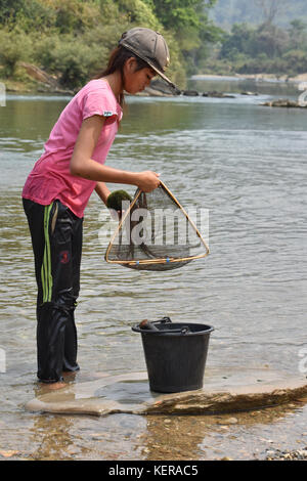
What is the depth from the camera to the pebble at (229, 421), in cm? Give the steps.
Edge pixels: (219, 422), (237, 420)
Physical size across the view ≈ 9.3 cm
Apparent size = √((237 - 219)² + (422 - 420)²) = 18 px
Focal length ≈ 850 px
Distance from the camera = focal length × physical size / apparent size = 850 × 9.3 / 18 = 439.2 cm
